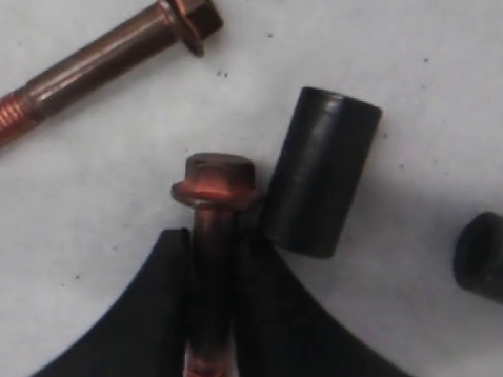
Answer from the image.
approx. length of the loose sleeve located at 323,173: 33 mm.
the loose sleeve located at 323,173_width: 17 mm.
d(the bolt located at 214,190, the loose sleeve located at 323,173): 22 mm.
